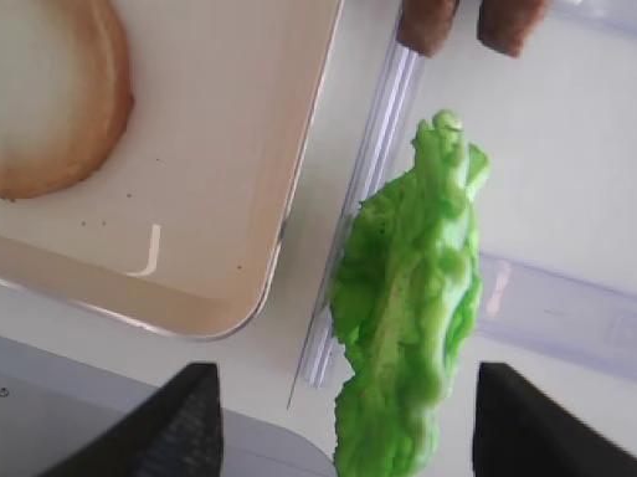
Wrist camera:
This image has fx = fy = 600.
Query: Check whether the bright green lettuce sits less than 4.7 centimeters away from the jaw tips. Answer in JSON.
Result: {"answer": true}
